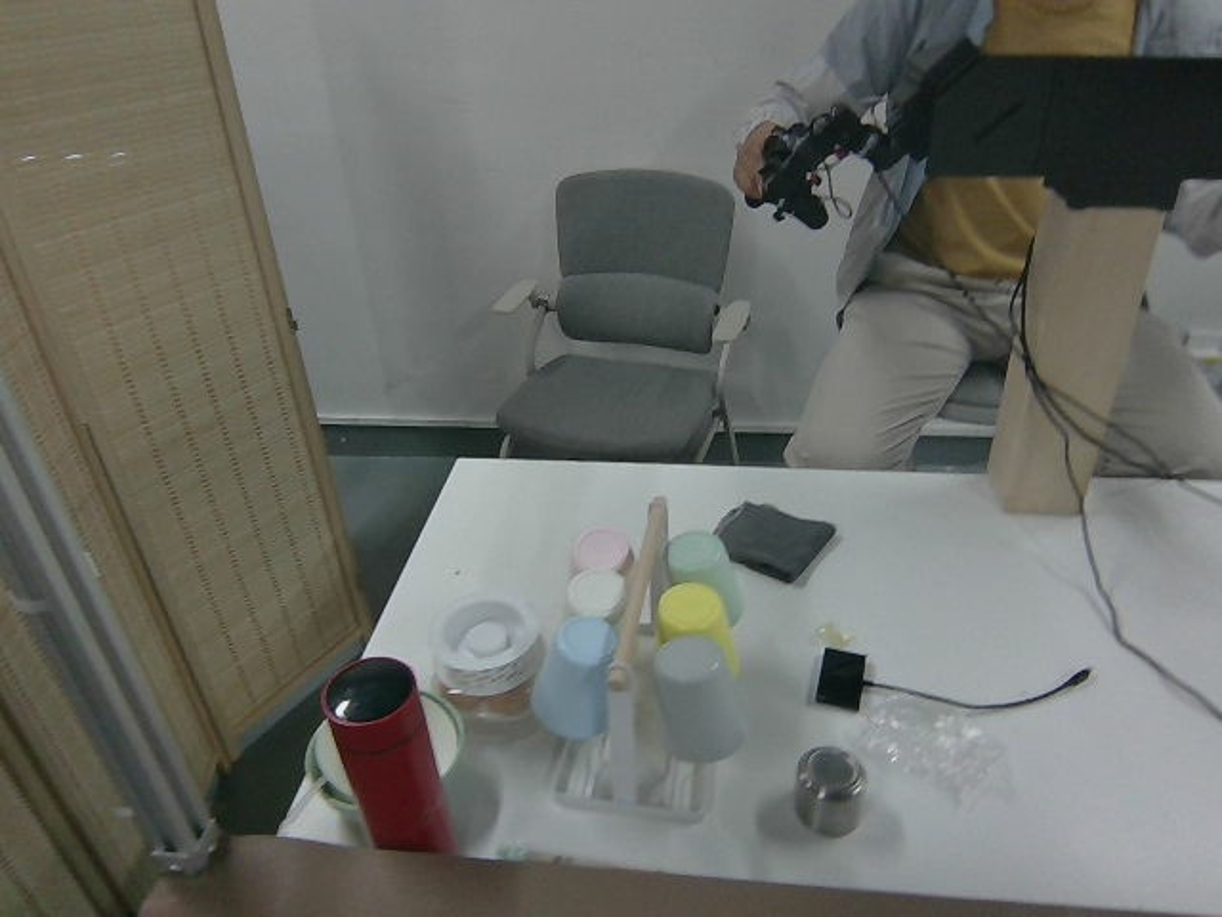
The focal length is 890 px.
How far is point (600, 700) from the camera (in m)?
0.697
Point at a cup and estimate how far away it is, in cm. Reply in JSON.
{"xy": [569, 686], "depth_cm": 69.7}
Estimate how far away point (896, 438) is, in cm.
135.7
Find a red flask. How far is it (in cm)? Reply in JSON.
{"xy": [371, 698], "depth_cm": 64.9}
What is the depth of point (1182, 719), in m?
0.826
